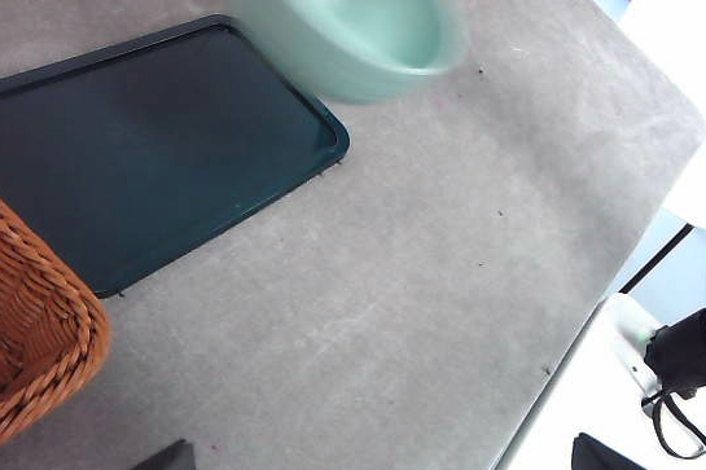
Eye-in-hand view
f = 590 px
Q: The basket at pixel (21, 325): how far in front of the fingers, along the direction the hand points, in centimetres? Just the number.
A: 17.8
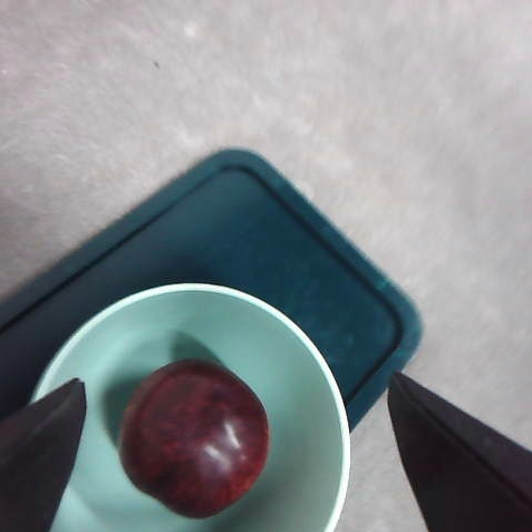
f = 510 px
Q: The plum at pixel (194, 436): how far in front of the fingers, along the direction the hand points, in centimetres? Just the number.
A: 5.5
